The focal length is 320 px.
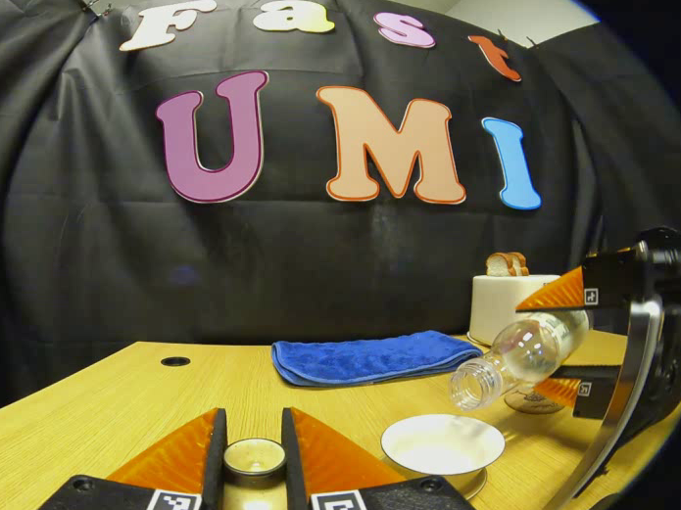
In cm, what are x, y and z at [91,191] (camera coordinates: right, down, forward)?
(-53.1, -17.8, 51.9)

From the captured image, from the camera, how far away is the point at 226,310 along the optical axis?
0.619 meters

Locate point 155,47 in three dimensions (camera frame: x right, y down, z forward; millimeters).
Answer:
(-456, -705, 595)

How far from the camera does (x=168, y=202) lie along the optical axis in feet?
1.940

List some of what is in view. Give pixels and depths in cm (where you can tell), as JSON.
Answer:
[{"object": "wooden table", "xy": [89, 417], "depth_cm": 21.8}, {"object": "round coaster", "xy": [525, 404]}, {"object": "open teacup", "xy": [440, 442]}, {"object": "folded blue cloth", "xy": [360, 355], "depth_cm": 48.3}, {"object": "bottle", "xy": [516, 360]}, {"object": "teacup lid", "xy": [253, 460]}]

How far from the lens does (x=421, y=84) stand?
28.32 inches

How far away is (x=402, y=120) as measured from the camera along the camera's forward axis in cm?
68.5

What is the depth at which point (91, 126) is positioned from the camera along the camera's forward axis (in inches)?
20.03

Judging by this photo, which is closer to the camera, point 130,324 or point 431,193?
point 130,324

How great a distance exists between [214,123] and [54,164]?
0.379m

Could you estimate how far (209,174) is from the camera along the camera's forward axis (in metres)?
0.592

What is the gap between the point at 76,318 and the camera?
1.581 feet

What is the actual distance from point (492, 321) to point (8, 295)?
999 mm

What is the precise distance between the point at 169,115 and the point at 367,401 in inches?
29.39

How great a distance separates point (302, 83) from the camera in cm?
64.9

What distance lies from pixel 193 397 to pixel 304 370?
161 mm

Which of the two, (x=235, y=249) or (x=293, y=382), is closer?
(x=293, y=382)
